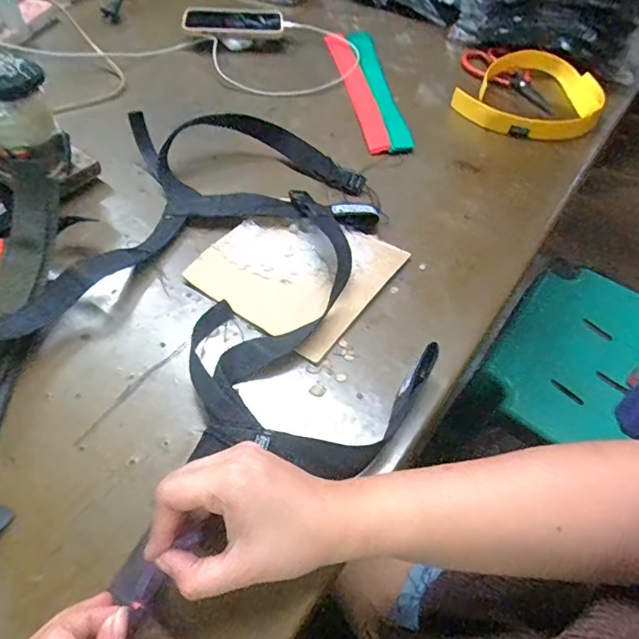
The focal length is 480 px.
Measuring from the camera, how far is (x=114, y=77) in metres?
0.66

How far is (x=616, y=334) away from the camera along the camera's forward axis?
80.6 centimetres

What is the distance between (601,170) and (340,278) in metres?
1.81

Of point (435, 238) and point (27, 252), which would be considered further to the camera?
point (435, 238)

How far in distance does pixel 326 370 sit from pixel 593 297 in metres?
0.65

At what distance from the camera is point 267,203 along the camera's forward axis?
1.625ft

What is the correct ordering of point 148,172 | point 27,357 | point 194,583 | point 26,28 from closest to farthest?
point 194,583 → point 27,357 → point 148,172 → point 26,28

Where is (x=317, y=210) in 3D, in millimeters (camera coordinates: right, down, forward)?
(-2, -106, 463)

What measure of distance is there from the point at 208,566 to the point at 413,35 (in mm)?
896

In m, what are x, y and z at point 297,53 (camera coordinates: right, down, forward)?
(-0.034, -0.412, 0.737)

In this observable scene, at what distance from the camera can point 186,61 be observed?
0.70 meters

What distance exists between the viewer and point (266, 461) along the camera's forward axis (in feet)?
0.90

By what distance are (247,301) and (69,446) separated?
0.582 ft

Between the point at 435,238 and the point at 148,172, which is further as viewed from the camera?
the point at 148,172

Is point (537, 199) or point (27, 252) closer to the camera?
point (27, 252)

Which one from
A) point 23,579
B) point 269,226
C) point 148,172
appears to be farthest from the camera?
point 148,172

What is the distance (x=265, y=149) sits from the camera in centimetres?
55.9

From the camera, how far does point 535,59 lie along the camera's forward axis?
26.95 inches

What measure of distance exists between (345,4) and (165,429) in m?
0.88

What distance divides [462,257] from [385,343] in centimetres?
14.1

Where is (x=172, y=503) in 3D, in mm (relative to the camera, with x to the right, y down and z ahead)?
(-77, 97, 249)

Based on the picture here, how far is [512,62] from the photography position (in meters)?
0.69

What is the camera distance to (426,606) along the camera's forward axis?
402 mm
